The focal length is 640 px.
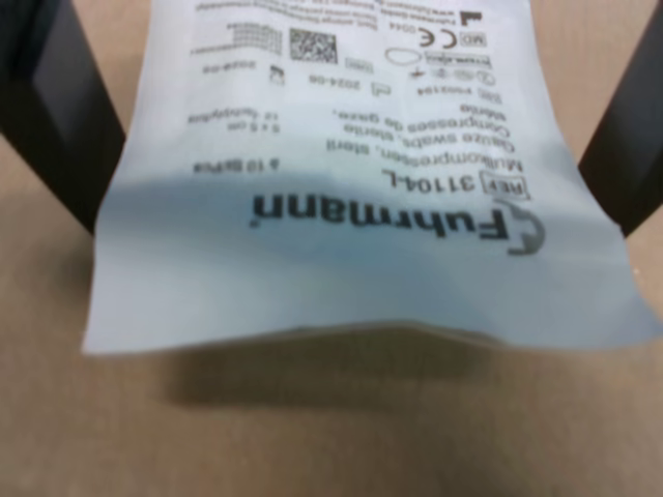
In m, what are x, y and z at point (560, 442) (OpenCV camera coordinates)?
(0.036, 0.031, 0.102)

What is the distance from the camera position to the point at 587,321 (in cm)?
7.8

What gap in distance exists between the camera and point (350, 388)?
0.332 ft

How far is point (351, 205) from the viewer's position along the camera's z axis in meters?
0.08

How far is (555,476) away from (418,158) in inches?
2.09

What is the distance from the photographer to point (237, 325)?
7.2cm

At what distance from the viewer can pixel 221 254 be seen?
3.04 inches

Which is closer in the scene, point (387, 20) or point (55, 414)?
point (55, 414)

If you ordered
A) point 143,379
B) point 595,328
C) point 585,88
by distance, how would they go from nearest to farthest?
point 595,328
point 143,379
point 585,88

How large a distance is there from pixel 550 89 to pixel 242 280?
106mm

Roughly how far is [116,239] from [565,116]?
4.27 inches

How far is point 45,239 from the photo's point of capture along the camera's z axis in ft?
0.35

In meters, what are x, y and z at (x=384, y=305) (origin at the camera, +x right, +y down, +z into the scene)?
(0.006, 0.007, 0.076)

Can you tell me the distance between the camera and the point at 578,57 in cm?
16.0

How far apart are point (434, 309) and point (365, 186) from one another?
0.066ft

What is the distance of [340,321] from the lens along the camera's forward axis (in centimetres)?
7.3

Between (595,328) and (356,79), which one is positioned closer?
(595,328)

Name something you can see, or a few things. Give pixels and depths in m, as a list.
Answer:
- cotton packet [362,196]: 0.086 m
